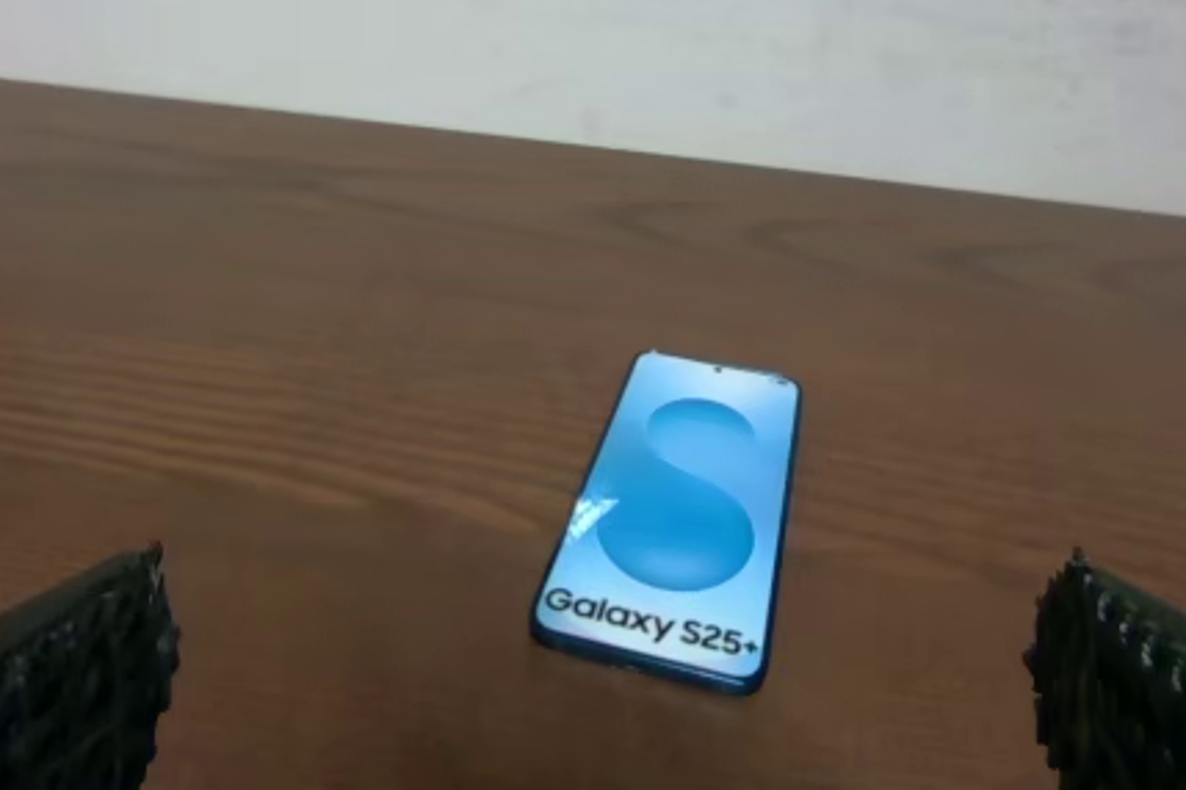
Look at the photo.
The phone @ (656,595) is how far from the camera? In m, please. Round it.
The camera is 0.29 meters from the phone @ (656,595).
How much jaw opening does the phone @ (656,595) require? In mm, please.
Just about 74 millimeters.
